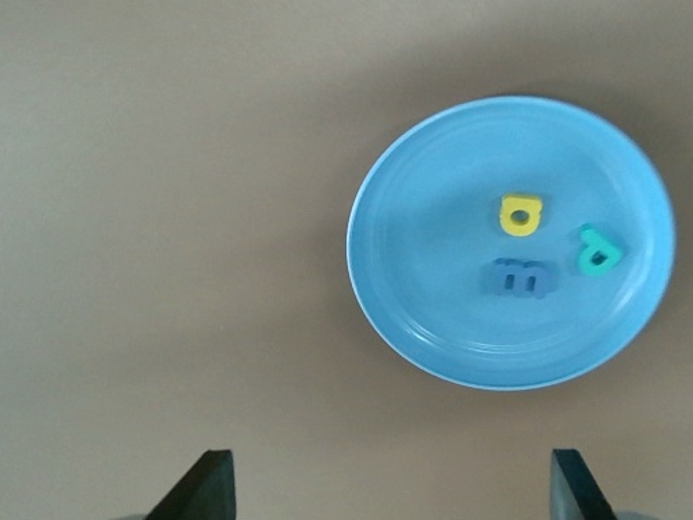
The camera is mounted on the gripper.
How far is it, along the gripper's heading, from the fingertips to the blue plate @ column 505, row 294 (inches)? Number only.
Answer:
7.7
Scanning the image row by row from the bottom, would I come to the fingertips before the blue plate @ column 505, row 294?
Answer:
yes
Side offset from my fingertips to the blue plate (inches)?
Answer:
right by 2.4
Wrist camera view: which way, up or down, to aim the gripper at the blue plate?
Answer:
up
